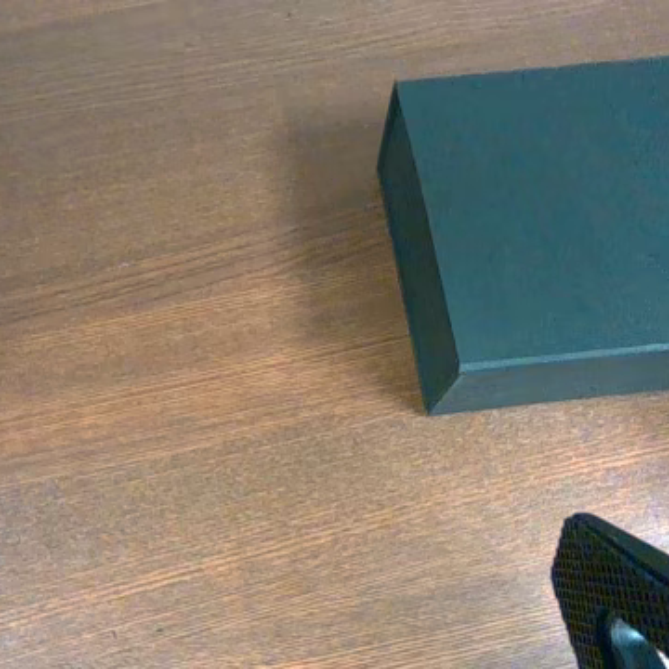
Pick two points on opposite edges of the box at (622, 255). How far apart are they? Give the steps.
Real size ≈ 19.1 cm
Edge pixels: (603, 64), (637, 391)
Size in the image = √((637 - 603)² + (391 - 64)²) = 329 px
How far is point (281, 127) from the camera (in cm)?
44.6
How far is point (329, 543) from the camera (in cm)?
33.7
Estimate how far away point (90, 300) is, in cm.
39.6
